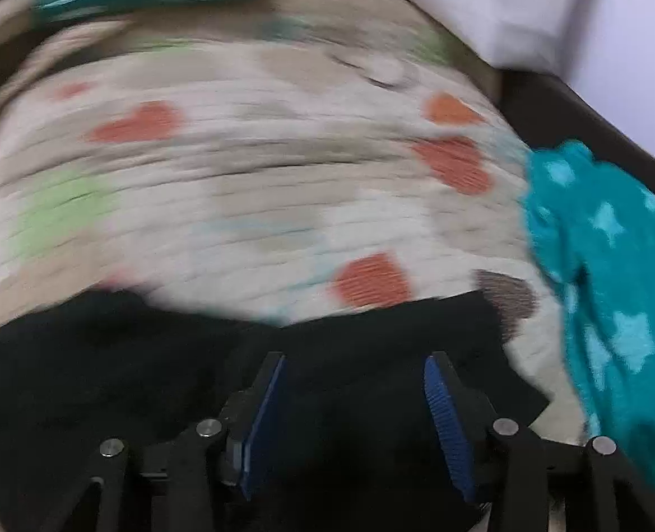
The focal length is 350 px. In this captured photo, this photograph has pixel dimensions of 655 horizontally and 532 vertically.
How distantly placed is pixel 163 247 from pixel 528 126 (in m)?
0.535

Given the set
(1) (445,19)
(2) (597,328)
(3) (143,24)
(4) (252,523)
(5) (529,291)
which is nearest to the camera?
(4) (252,523)

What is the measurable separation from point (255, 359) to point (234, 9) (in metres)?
0.453

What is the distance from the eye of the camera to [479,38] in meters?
0.396

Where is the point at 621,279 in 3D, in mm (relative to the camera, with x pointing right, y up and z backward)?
(255, -11, -220)

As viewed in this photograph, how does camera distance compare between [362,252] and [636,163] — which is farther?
[636,163]

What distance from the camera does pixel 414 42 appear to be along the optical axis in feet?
1.528

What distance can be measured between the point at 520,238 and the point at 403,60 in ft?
1.024

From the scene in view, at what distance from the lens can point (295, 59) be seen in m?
0.372

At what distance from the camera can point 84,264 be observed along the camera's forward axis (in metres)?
0.196

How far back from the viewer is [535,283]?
0.968 feet

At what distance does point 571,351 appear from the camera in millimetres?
258

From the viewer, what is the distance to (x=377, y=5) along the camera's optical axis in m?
0.432

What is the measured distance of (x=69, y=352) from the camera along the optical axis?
0.140 meters

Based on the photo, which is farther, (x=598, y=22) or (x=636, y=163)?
(x=598, y=22)

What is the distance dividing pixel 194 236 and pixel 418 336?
16.9cm

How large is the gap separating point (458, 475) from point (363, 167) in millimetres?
281

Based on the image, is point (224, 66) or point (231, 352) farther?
point (224, 66)

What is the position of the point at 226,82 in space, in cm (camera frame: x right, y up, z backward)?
(-11.2, 19.5, -32.1)

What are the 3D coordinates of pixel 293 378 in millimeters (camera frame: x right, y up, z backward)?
(-19, -61, -181)

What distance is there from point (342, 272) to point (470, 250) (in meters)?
0.127

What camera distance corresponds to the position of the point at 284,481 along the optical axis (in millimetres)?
157

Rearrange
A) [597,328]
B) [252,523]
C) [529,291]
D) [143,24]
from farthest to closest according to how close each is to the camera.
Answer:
[143,24] > [529,291] > [597,328] > [252,523]
